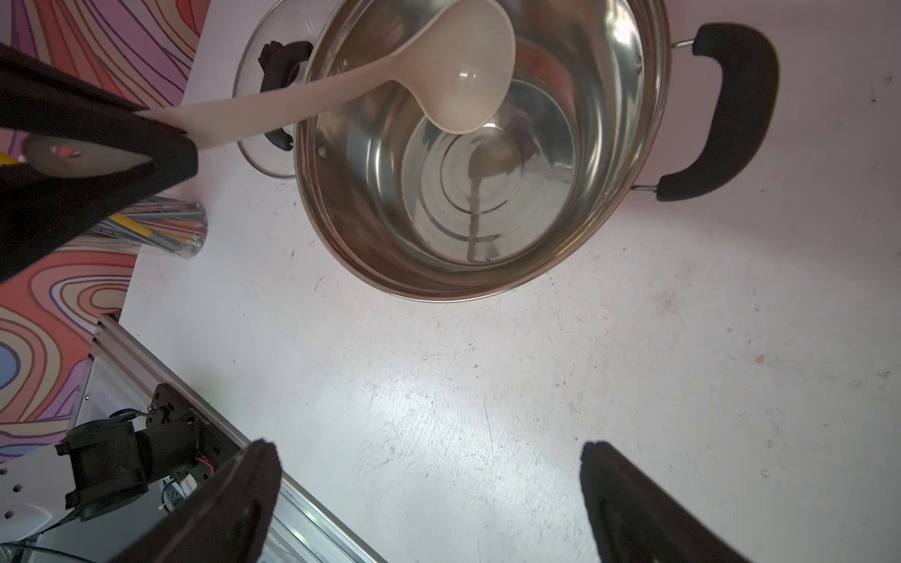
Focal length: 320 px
Robot self-check: advance 10 centimetres in gripper direction; still short of the round steel pot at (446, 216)? Yes or no?
Yes.
Robot self-check: advance 30 centimetres in gripper direction; still short of the spoon? Yes or no?
No.
In image terms, is the spoon left of the end effector? Yes or no?
No.
End effector frame, image vertical: up or down toward the spoon?
Up.
How much left-right adjustment before the fingers are lined up with the round steel pot? Round it. Say it as you would aloud.
One centimetre right.
